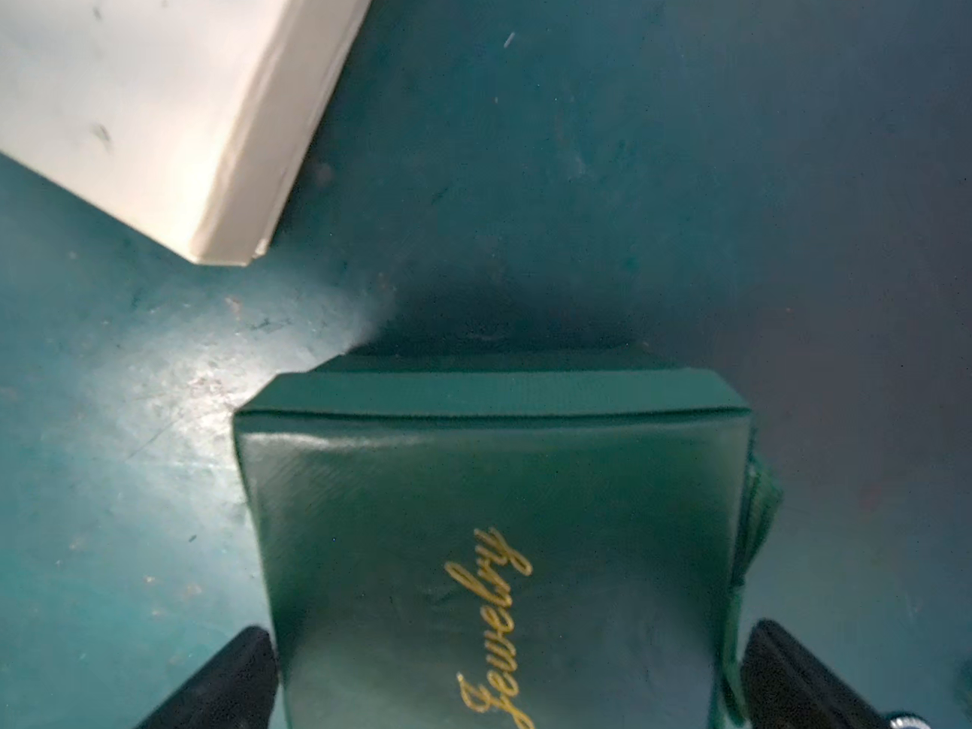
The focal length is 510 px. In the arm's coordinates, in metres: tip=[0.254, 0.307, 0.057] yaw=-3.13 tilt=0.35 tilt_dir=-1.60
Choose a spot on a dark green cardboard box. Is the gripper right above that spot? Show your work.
Dark green cardboard box: pixel (500, 521)
Where the gripper would land: (521, 676)
Error right in the image ≈ -0.005 m
Error up in the image ≈ 0.032 m
Image right, in the arm's axes = (cos(yaw), sin(yaw)) = (cos(-3.13), sin(-3.13)) = (-1.000, -0.012)
Image up, in the arm's axes = (-sin(yaw), cos(yaw)) = (0.012, -1.000)
Move = error right × image right + error up × image up = -0.005 × (-1.000, -0.012) + 0.032 × (0.012, -1.000) = (0.005, -0.032) m
New position = tip + move = (0.254, 0.307) + (0.005, -0.032) = (0.259, 0.275) m
Length of the move = √(0.005² + (-0.032)²) = 0.032 m
Lined up (within 0.02 m)? 0.032 ≥ 0.02, so no
